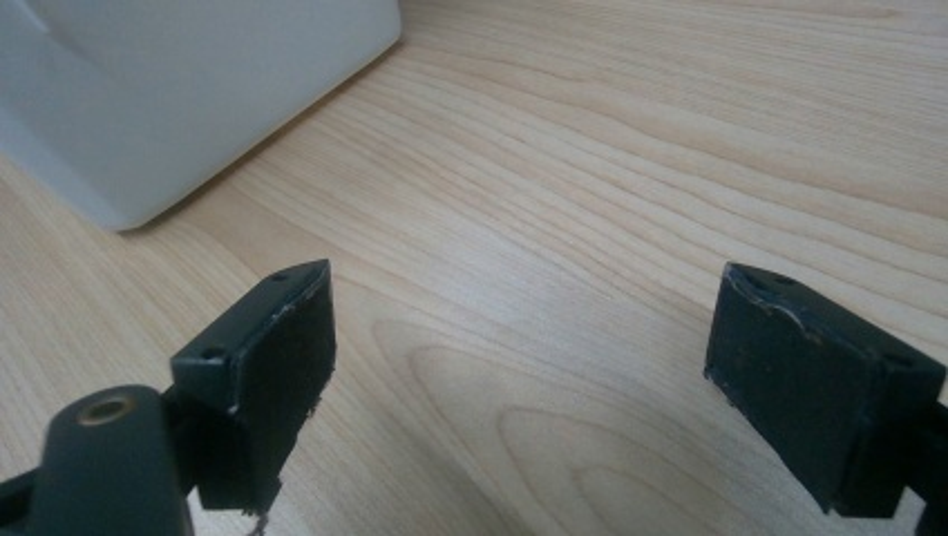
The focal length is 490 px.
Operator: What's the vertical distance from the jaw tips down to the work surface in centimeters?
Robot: I'd estimate 2.2 cm.
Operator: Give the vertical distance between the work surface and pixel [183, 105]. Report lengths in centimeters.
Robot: Its height is 3.4 cm.
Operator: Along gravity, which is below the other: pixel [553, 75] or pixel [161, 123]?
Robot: Pixel [553, 75] is lower.
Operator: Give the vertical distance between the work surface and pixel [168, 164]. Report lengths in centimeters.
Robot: Its height is 2.0 cm.
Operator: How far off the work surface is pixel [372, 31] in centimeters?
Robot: It's 1.7 cm up.
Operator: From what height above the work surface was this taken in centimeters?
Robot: The camera is at 11.6 cm.
